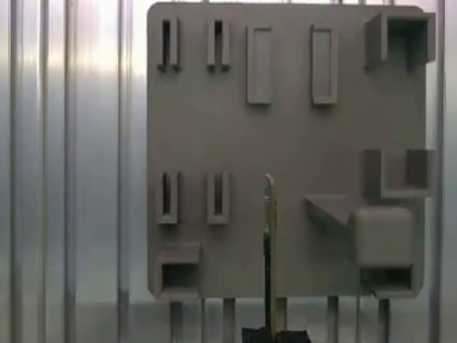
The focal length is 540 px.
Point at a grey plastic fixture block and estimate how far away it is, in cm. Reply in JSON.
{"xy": [303, 94], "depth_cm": 39.3}
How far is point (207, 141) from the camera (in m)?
0.391
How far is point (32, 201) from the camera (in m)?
0.395
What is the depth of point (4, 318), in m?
0.395
